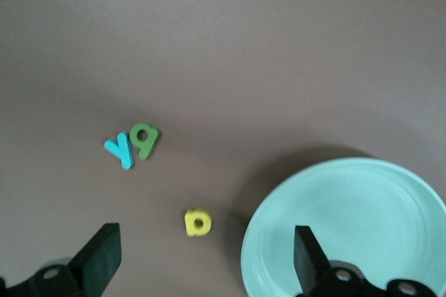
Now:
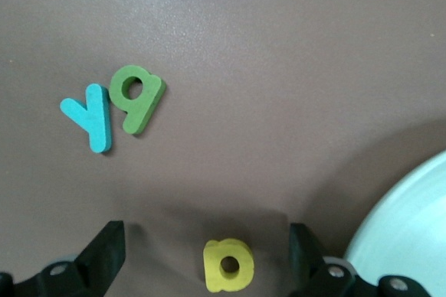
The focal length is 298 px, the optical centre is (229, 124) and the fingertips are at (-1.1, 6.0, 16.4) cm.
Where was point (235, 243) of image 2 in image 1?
[201, 211]
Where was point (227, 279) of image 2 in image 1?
[197, 230]
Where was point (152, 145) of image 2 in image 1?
[154, 163]
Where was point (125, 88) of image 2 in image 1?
[138, 135]
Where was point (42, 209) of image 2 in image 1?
[99, 197]
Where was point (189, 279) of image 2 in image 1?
[178, 229]
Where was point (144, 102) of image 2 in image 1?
[149, 143]
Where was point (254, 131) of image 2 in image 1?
[211, 153]
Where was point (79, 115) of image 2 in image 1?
[114, 150]
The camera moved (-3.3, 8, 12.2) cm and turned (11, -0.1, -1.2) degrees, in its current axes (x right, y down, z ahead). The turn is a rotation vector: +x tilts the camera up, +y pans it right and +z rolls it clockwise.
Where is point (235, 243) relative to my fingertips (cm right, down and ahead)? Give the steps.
In image 1: (201, 211)
Lens distortion: small
With the camera's turn undone = (201, 211) rotated by (-11, 0.1, 1.2) degrees = (197, 277)
Shift in x = 197 - 235 = -38 px
Pixels from centre = 197 - 229 = -32 px
Depth = (focal length * move right - pixels from centre * move ahead) / shift = (298 * (-3.3) - (-32) * 12.2) / (-38) = (-983.4 - (-390.4)) / (-38) = -593 / (-38) = 15.6 cm
Right of the camera = (x - centre x) * depth / focal length = (235 - 229) * 15.6 / 298 = 0.3 cm
Down from the camera = (y - centre y) * depth / focal length = (243 - 124) * 15.6 / 298 = 6.2 cm
Offset = (right, down, depth) - fingertips = (0.3, 6.2, 15.6) - (-1.1, 6.0, 16.4) = (1.4, 0.2, -0.8) cm
Would closing now pinch that exact spot? yes
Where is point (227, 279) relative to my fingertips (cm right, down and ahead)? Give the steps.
In image 1: (197, 230)
Lens distortion: small
With the camera's turn undone = (197, 230) rotated by (-11, 0.1, 1.2) degrees = (191, 299)
Shift in x = 191 - 227 = -36 px
Pixels from centre = 191 - 229 = -38 px
Depth = (focal length * move right - pixels from centre * move ahead) / shift = (298 * (-3.3) - (-38) * 12.2) / (-36) = (-983.4 - (-463.6)) / (-36) = -519.8 / (-36) = 14.4 cm
Right of the camera = (x - centre x) * depth / focal length = (227 - 229) * 14.4 / 298 = -0.1 cm
Down from the camera = (y - centre y) * depth / focal length = (279 - 124) * 14.4 / 298 = 7.5 cm
Offset = (right, down, depth) - fingertips = (-0.1, 7.5, 14.4) - (-1.1, 6.0, 16.4) = (1.0, 1.5, -2.0) cm
Would closing now pinch that exact spot? maybe
